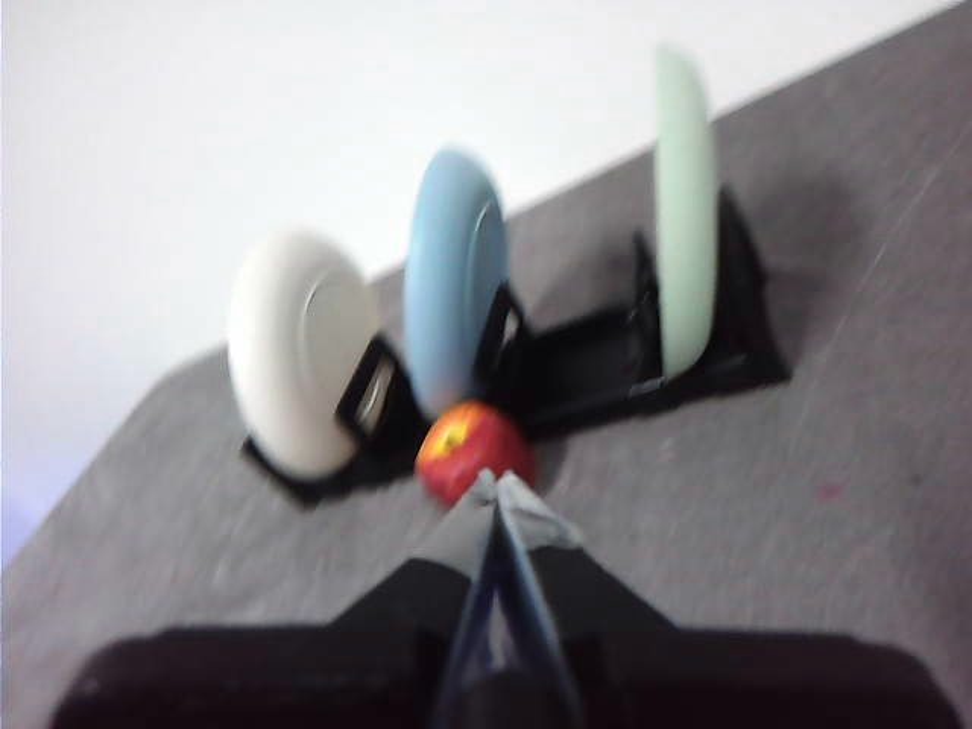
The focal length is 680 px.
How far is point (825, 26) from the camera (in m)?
0.659
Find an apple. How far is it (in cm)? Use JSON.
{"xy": [470, 450], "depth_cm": 40.8}
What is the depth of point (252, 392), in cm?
45.0
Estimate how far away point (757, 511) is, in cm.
34.8
